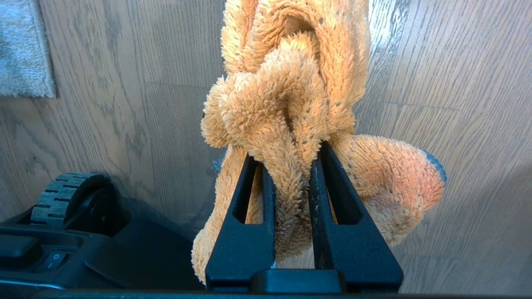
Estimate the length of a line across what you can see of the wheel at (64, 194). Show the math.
True size ~ 5.7 cm
Opposite edges: (53, 181), (76, 208)
Apparent size = sqrt((76 - 53)**2 + (208 - 181)**2) = 35 px
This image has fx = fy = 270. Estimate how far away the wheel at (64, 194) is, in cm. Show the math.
Depth = focal length * true size / apparent size = 270 * 5.7 / 35 = 44.0 cm
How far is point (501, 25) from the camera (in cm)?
38.0
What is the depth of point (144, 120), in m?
0.456
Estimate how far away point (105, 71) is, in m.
0.421
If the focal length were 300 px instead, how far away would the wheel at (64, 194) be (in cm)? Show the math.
Depth = focal length * true size / apparent size = 300 * 5.7 / 35 = 48.9 cm
